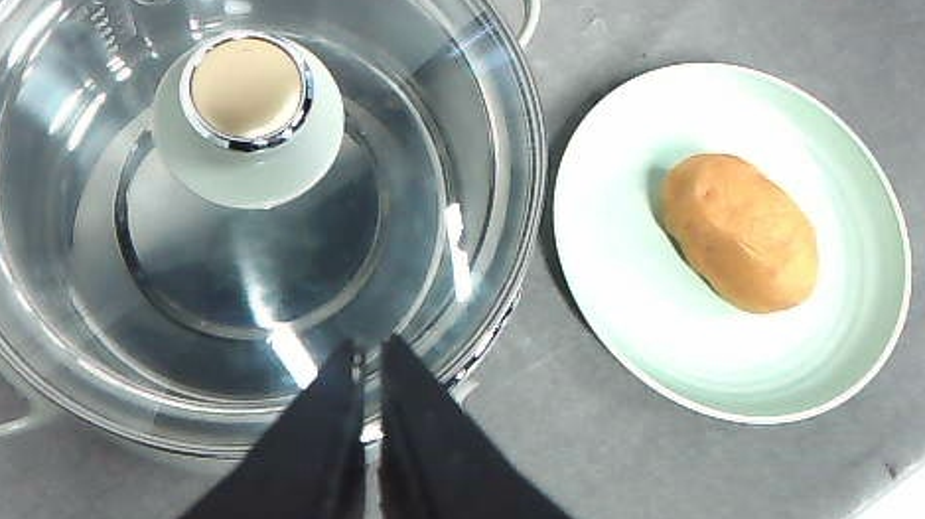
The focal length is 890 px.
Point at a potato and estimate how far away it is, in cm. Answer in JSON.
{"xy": [734, 222], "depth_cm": 47.1}
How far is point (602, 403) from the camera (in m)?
0.48
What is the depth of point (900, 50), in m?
0.58
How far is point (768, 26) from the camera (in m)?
0.58
